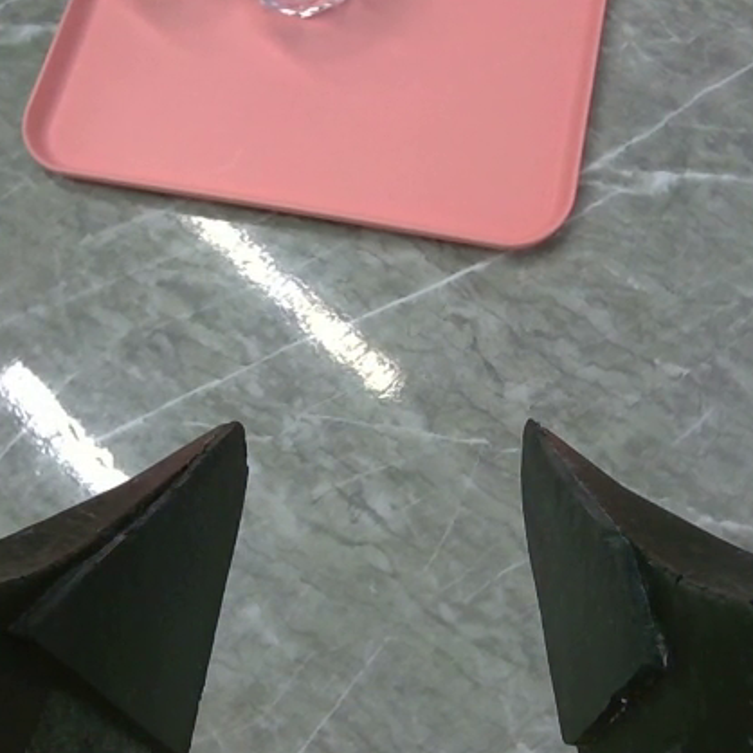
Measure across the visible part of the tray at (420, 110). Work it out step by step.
True span ≈ 30.9 cm
Opposite edges: (66, 12), (589, 93)
Apparent span = sqrt((589 - 66)^2 + (93 - 12)^2) = 529 px
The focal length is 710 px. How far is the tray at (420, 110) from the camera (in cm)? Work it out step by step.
Depth = focal length * true span / apparent span = 710 * 30.9 / 529 = 41.5 cm
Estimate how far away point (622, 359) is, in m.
0.352
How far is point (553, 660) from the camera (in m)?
0.114
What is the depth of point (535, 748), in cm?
30.8
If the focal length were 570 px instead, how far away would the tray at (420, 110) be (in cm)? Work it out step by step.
Depth = focal length * true span / apparent span = 570 * 30.9 / 529 = 33.3 cm
